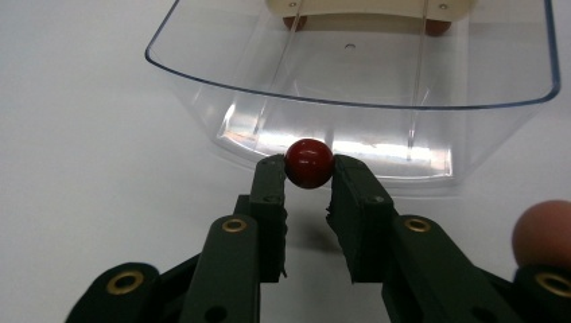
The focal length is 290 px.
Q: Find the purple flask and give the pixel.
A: This image doesn't seem to have a purple flask in it.
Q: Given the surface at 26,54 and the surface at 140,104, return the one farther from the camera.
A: Comparing the surface at 140,104 and the surface at 26,54, the more distant object is the surface at 26,54.
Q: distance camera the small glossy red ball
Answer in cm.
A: The camera sees the small glossy red ball at a depth of 9.4cm.
